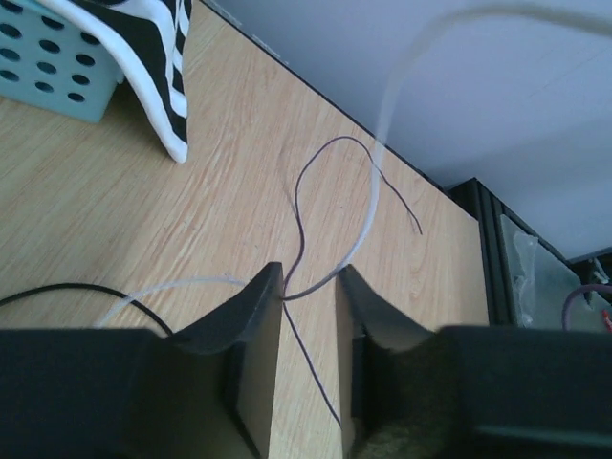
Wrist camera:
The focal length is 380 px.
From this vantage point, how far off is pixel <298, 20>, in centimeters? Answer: 40.5
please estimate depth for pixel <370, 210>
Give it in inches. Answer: 14.2
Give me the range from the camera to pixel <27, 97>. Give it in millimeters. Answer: 200
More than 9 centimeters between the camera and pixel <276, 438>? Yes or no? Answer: yes
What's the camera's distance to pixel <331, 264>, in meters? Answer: 0.302
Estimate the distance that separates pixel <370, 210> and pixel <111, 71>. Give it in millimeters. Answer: 244
